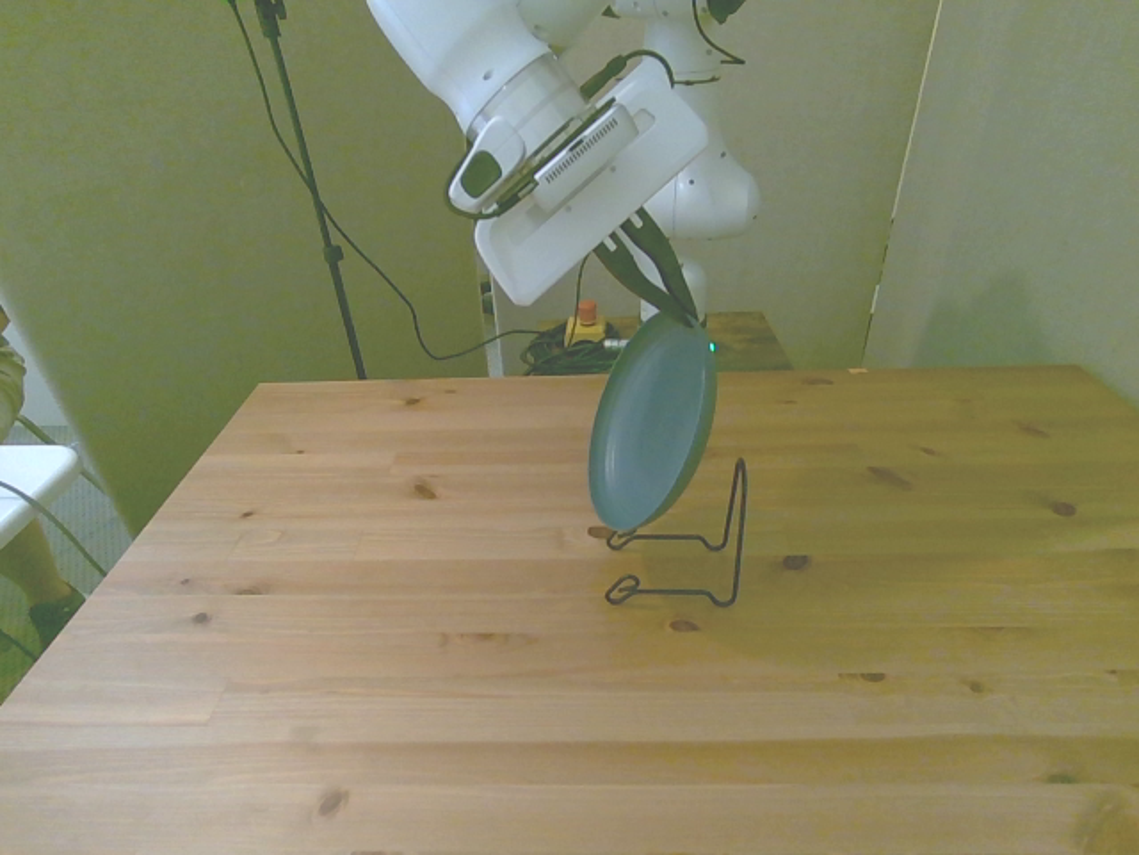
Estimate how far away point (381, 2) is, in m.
0.474
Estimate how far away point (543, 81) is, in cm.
48.3
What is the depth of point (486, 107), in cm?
48.5
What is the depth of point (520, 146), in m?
0.491
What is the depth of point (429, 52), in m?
0.477
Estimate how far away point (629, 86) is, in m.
0.513
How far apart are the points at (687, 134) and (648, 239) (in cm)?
8.2
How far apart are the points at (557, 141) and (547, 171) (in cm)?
2.2
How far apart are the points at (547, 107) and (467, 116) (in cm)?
5.9
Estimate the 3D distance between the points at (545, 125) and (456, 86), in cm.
6.9
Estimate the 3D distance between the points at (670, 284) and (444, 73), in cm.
22.5
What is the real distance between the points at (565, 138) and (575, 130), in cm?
1.3
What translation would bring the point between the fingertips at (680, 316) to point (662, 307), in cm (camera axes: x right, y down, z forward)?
-1.7, -0.5, -1.5
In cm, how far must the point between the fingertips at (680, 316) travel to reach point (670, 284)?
3.1
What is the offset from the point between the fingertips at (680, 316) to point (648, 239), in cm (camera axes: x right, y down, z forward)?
-3.0, -5.6, -2.7
